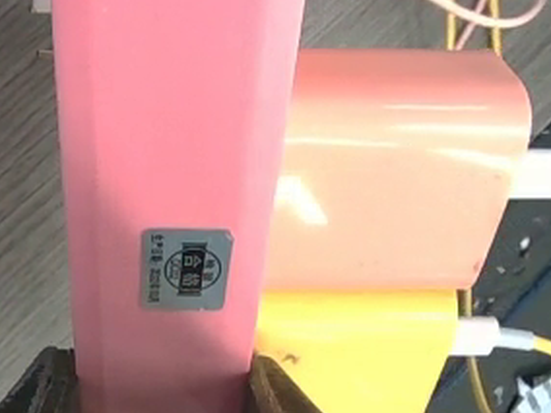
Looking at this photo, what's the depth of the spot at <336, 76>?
Around 12.7 cm.

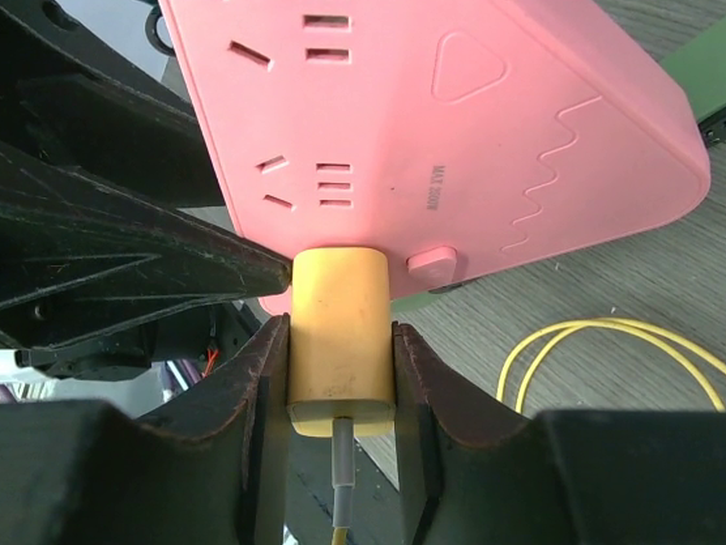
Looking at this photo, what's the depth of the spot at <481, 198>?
Around 12.4 cm.

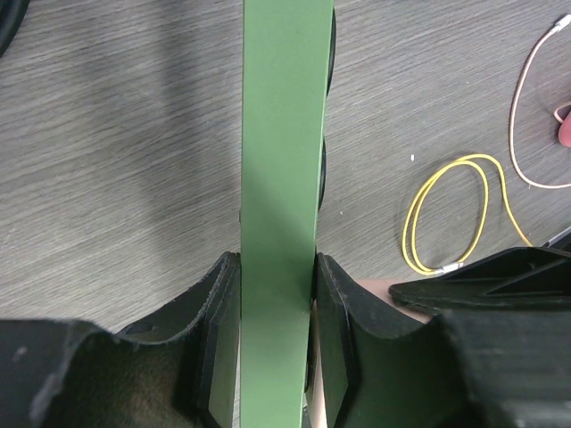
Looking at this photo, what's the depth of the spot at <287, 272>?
Around 13.2 cm.

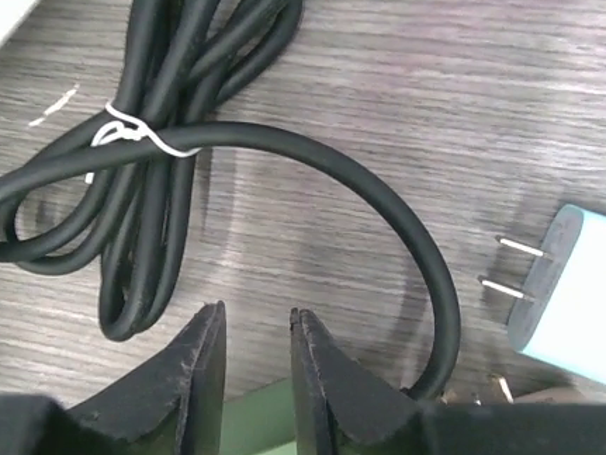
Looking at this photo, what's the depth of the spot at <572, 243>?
Around 14.3 cm.

